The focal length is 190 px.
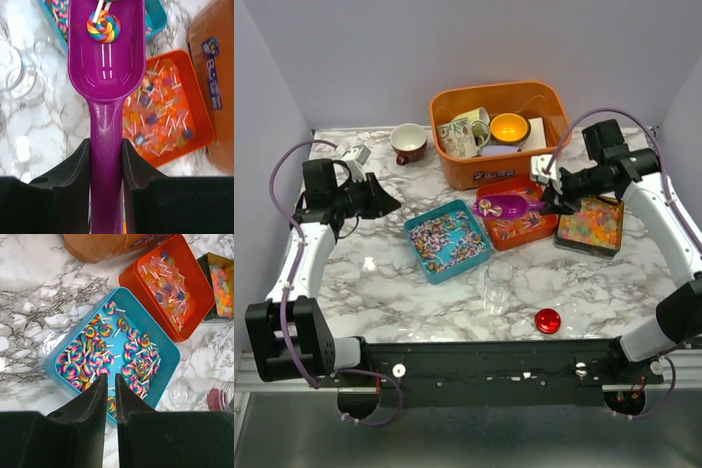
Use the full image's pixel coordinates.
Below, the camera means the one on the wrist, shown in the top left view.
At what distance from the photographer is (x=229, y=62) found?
279 millimetres

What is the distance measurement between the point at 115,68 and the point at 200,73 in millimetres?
254

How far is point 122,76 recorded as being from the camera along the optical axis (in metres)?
0.158

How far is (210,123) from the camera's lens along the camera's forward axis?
13.71 inches

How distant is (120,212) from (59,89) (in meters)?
0.277

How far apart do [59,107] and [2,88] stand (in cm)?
10.5

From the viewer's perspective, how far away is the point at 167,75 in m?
0.389

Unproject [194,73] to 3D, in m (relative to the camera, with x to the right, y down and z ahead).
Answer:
(0.138, -0.078, 0.341)

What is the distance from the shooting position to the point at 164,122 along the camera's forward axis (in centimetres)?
38.5

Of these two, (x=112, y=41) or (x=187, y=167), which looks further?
(x=187, y=167)

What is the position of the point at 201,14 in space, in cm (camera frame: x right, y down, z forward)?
(15.1, -18.4, 34.2)

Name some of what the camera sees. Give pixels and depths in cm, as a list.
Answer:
- purple scoop (107, 63): 16.2 cm

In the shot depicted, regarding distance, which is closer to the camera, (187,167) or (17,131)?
(17,131)

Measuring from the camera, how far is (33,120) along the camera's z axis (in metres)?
0.346

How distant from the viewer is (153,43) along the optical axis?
38.8 cm

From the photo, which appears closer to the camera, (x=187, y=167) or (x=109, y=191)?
(x=109, y=191)

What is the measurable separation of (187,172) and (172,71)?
21.3 centimetres

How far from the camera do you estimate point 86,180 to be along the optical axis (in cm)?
10.5
